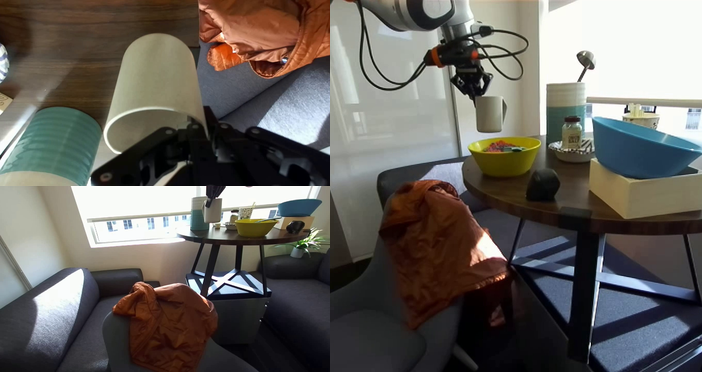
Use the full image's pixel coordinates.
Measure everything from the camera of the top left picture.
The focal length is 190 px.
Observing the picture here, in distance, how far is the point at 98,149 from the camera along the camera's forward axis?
45.4 centimetres

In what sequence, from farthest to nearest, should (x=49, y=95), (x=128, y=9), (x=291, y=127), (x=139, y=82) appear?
(x=291, y=127) → (x=49, y=95) → (x=128, y=9) → (x=139, y=82)

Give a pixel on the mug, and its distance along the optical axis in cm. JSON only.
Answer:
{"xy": [157, 77], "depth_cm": 14.9}

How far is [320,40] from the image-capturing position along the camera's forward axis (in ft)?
1.553

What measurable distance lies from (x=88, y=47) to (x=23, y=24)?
0.084 metres

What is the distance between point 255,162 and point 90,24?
0.831 ft

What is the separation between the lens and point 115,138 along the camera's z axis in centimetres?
16.9

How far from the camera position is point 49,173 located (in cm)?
26.5

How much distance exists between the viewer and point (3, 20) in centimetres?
24.8

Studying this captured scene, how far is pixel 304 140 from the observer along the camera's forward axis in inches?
40.22

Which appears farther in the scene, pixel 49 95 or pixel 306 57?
pixel 306 57

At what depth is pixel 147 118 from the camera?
203 mm

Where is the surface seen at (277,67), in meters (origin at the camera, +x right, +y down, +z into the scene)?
(0.348, -0.082, 0.590)

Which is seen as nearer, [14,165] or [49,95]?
[14,165]

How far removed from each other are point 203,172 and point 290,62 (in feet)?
1.855

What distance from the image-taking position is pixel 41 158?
0.276m

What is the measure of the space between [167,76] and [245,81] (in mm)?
1110

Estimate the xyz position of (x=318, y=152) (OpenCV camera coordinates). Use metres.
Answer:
(0.081, 0.031, 0.100)
